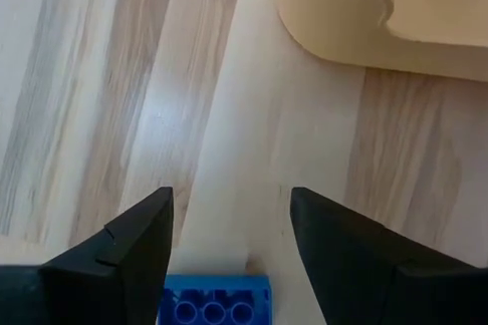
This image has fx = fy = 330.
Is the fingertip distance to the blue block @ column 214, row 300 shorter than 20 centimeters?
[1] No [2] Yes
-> [2]
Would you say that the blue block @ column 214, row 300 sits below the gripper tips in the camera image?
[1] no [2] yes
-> [2]
